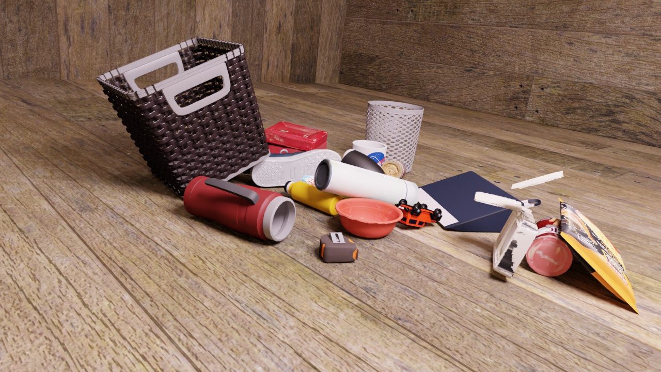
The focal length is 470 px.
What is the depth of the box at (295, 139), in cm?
134.2
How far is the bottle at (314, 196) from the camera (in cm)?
101.0
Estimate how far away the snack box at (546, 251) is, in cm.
84.3
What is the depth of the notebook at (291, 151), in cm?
144.3
